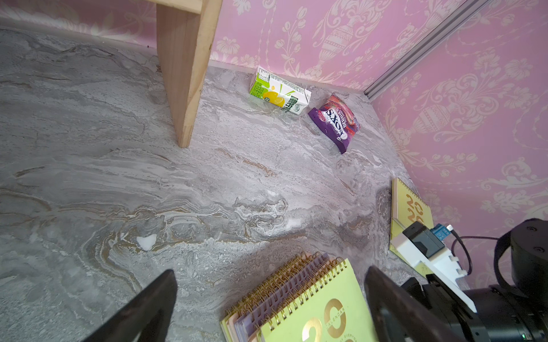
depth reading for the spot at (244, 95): 42.5 cm.
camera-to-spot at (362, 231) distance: 42.4 cm.
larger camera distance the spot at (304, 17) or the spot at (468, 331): The spot at (304, 17).
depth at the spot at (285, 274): 27.3 cm.
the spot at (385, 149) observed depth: 62.7 cm.
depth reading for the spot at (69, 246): 20.7 cm.
